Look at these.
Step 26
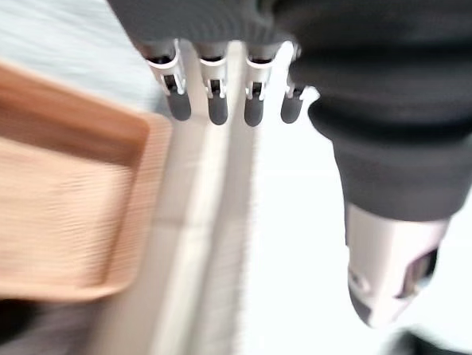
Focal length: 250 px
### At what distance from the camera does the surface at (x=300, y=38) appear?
2.5 inches

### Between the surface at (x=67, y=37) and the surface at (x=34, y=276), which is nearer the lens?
The surface at (x=34, y=276)

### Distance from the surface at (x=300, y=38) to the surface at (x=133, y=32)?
2.1 inches

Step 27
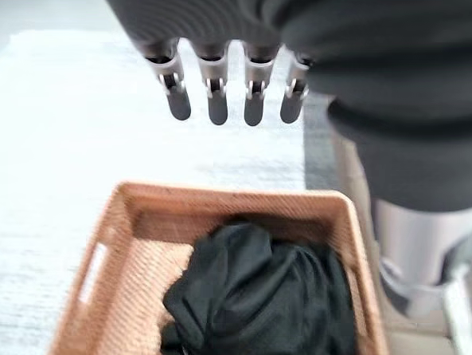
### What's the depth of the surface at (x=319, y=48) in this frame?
2.6 inches

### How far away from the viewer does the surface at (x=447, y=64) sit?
2.0 inches

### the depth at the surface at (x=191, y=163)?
23.7 inches

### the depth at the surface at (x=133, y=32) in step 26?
3.3 inches

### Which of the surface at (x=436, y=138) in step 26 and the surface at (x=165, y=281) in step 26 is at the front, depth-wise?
The surface at (x=436, y=138) in step 26

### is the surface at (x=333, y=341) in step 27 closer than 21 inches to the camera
Yep

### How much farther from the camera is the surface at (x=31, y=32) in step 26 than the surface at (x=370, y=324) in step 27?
12.4 inches

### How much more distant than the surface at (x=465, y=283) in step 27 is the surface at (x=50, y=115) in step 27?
16.0 inches

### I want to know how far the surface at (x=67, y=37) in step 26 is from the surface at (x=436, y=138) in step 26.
30.2 inches

